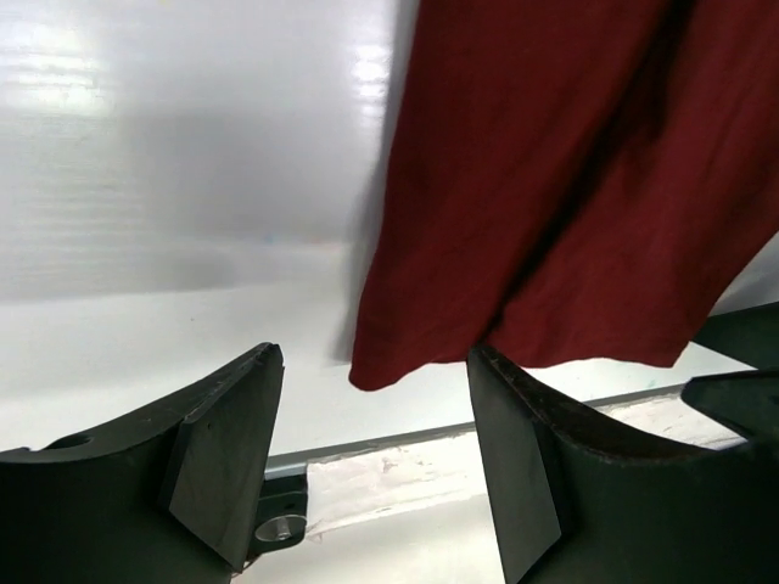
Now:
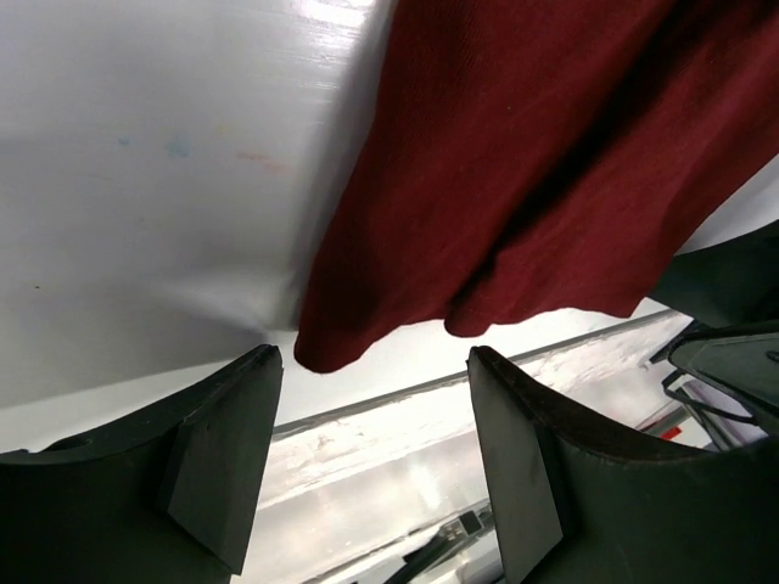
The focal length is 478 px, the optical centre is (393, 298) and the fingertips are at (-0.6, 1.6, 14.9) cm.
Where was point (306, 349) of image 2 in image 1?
[357, 376]
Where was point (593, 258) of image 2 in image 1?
[607, 314]
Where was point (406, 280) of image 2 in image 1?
[429, 328]
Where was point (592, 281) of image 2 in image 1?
[613, 333]
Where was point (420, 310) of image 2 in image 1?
[446, 351]
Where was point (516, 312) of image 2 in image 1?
[540, 357]
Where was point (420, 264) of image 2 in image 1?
[437, 316]
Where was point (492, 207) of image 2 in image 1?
[489, 274]
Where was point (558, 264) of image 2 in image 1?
[565, 317]
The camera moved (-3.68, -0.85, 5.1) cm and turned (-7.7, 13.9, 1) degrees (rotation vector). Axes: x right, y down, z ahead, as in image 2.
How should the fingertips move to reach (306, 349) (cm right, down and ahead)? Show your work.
In image 1: (357, 376)
Lens distortion: small
Without the rotation = (357, 376) rotated by (7.7, -13.9, -1) degrees = (238, 315)
Shift in x = 238 − 306 = -68 px
Pixels from centre = 238 − 393 = -155 px
Depth = (focal length × move right − pixels from centre × move ahead) / shift = (478 × (-3.68) − (-155) × 5.1) / (-68) = (-1759.04 − (-790.5)) / (-68) = -968.54 / (-68) = 14.2 cm
Right of the camera = (x − centre x) × depth / focal length = (306 − 393) × 14.2 / 478 = -2.6 cm
Down from the camera = (y − centre y) × depth / focal length = (349 − 298) × 14.2 / 478 = 1.5 cm
From the fingertips = (right, down, depth) − fingertips = (-2.6, 1.5, 14.2) − (-0.6, 1.6, 14.9) = (-2.0, -0.1, -0.7) cm
Would the fingertips close on that exact spot? maybe
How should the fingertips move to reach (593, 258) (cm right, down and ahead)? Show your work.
In image 1: (607, 314)
Lens distortion: small
Without the rotation = (607, 314) rotated by (7.7, -13.9, -1) degrees = (479, 248)
Shift in x = 479 − 593 = -114 px
Pixels from centre = 479 − 393 = 86 px
Depth = (focal length × move right − pixels from centre × move ahead) / shift = (478 × (-3.68) − 86 × 5.1) / (-114) = (-1759.04 − 438.6) / (-114) = -2197.64 / (-114) = 19.3 cm
Right of the camera = (x − centre x) × depth / focal length = (593 − 393) × 19.3 / 478 = 8.1 cm
Down from the camera = (y − centre y) × depth / focal length = (258 − 298) × 19.3 / 478 = -1.6 cm
From the fingertips = (right, down, depth) − fingertips = (8.1, -1.6, 19.3) − (-0.6, 1.6, 14.9) = (8.7, -3.2, 4.4) cm
Would the fingertips close on that exact spot? no
